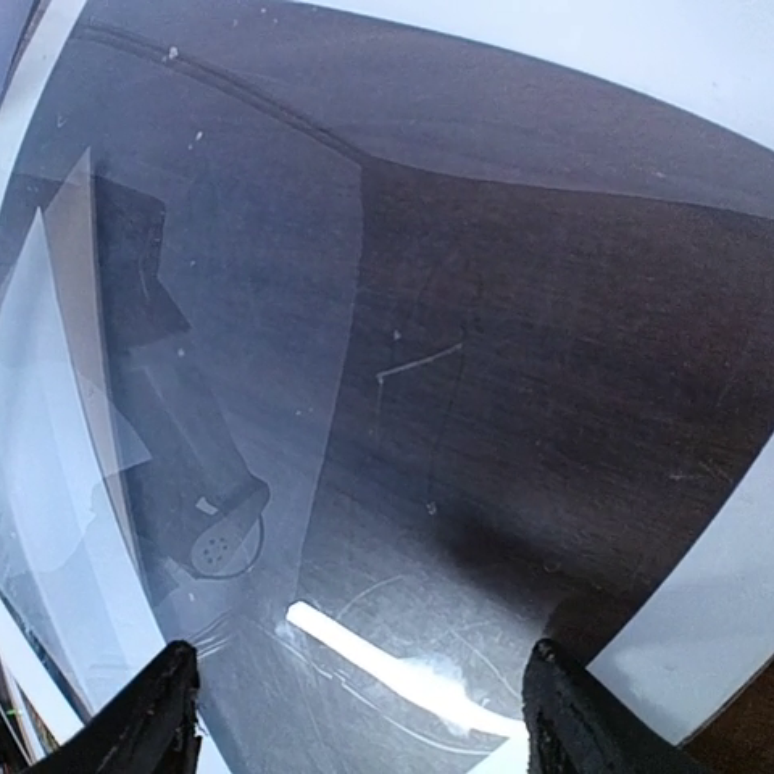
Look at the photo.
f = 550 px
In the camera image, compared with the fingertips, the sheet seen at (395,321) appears higher.
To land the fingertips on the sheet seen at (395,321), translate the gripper 0.007 m to the right, 0.053 m up and 0.048 m forward.
